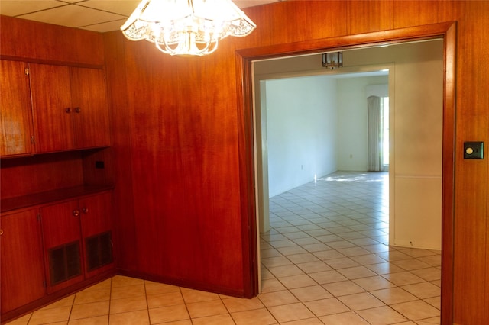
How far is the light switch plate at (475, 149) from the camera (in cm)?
263.7
